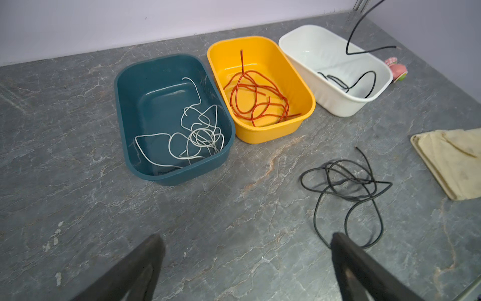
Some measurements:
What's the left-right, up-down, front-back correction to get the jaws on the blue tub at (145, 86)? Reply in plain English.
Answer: Your fingertips get to the blue tub at (145, 86) if you move the hand 203 mm to the left, 37 mm up and 316 mm forward.
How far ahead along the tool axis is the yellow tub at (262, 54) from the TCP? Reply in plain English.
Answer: The fingertips would draw level with the yellow tub at (262, 54) after a forward move of 415 mm.
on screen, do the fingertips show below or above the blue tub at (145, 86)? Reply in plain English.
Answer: The fingertips appear below the blue tub at (145, 86) in the shot.
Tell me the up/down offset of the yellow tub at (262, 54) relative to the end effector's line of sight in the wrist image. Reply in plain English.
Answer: The end-effector-frame vertical offset from the gripper line to the yellow tub at (262, 54) comes out to 93 mm up.
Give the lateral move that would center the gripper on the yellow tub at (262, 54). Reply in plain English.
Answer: Lining my fingers up with the yellow tub at (262, 54) takes a sideways move of 54 mm to the right.
